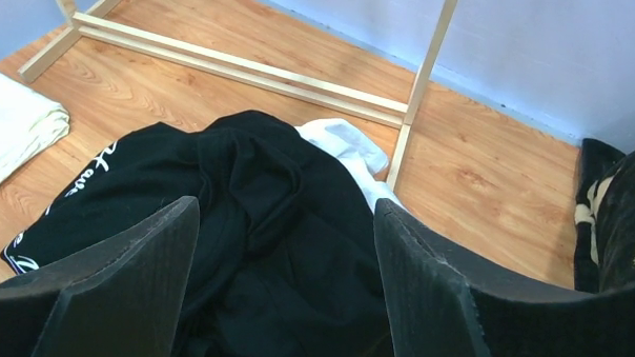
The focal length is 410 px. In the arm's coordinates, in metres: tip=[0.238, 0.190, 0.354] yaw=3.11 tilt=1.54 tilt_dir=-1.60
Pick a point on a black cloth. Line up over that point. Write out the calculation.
Black cloth: pixel (283, 321)
Spot straight below the gripper: (281, 327)
Offset right in the picture ≈ 0.001 m
Offset up in the picture ≈ 0.003 m
Picture right, in the arm's axes = (cos(yaw), sin(yaw)) = (cos(3.11), sin(3.11)) = (-1.000, 0.032)
Picture up, in the arm's axes = (-sin(yaw), cos(yaw)) = (-0.032, -1.000)
Move = offset right * picture right + offset up * picture up = 0.001 * (-1.000, 0.032) + 0.003 * (-0.032, -1.000) = (-0.001, -0.003) m
Target = tip + move = (0.238, 0.190) + (-0.001, -0.003) = (0.237, 0.187) m
Length of the move = sqrt((-0.001)^2 + (-0.003)^2) = 0.003 m
Already lined up (within 0.02 m)? 0.003 < 0.02, so yes
